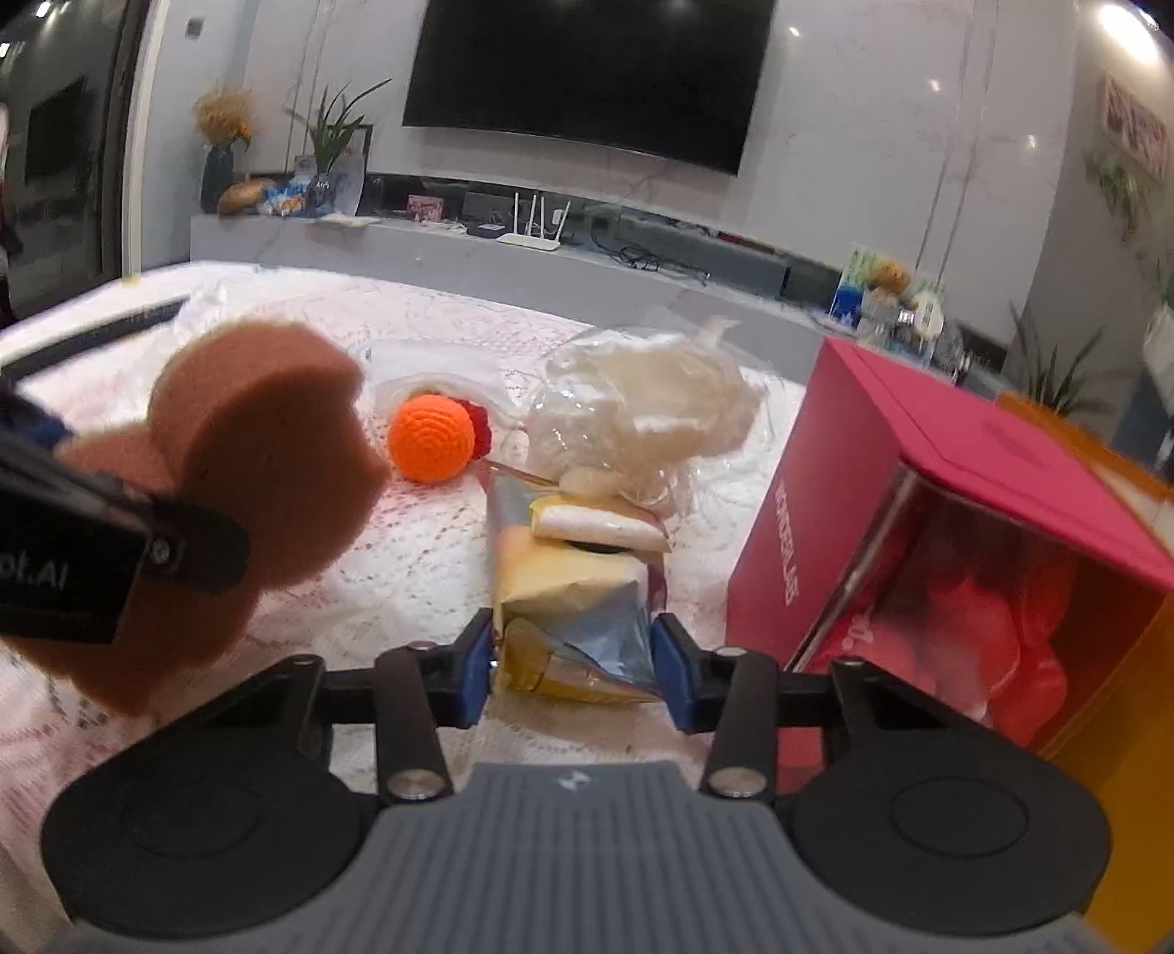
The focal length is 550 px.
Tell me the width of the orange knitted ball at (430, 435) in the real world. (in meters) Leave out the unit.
0.041
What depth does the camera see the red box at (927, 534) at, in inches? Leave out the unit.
4.0
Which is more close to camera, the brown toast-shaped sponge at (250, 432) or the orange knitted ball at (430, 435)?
brown toast-shaped sponge
